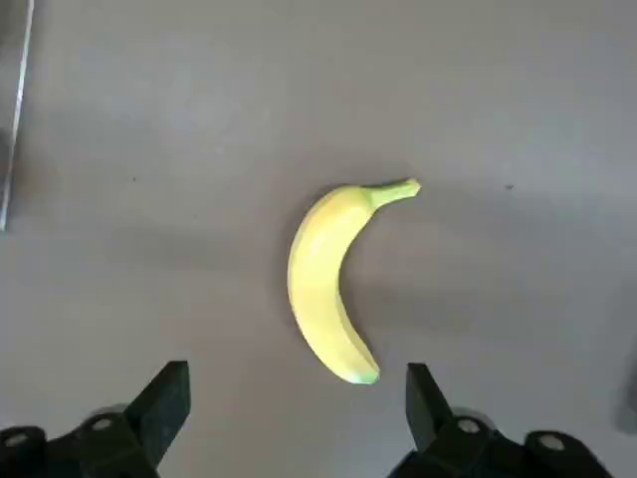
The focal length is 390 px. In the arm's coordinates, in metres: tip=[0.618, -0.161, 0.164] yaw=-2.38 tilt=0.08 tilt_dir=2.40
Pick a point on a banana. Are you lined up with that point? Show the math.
Banana: at (334, 278)
Where the gripper would land: (311, 274)
Gap right in the image: about 0.018 m
Gap up in the image: about -0.005 m
Image right, in the arm's axes = (cos(yaw), sin(yaw)) = (cos(-2.38), sin(-2.38)) = (-0.724, -0.690)
Image up, in the arm's axes = (-sin(yaw), cos(yaw)) = (0.690, -0.724)
Move = gap right * image right + gap up * image up = 0.018 * (-0.724, -0.690) + (-0.005) * (0.690, -0.724) = (-0.016, -0.009) m
Target = tip + move = (0.618, -0.161) + (-0.016, -0.009) = (0.602, -0.170) m
Length of the move = sqrt((-0.016)^2 + (-0.009)^2) = 0.018 m
Lined up (within 0.02 m)? 0.018 < 0.02, so yes
